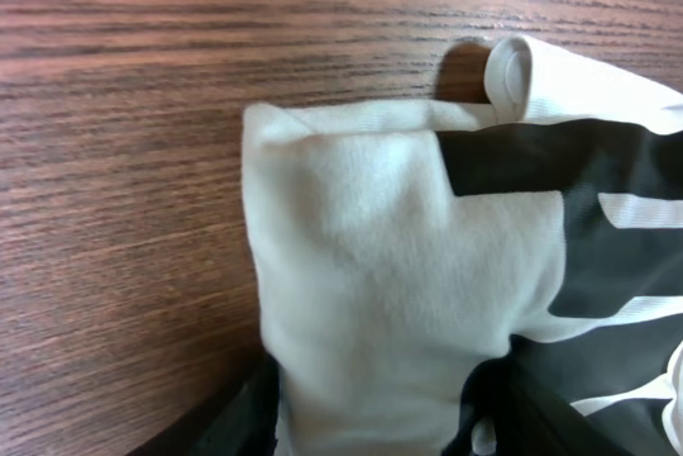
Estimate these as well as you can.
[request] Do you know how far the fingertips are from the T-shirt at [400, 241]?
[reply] approx. 0.040m
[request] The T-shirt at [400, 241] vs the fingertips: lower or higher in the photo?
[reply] higher
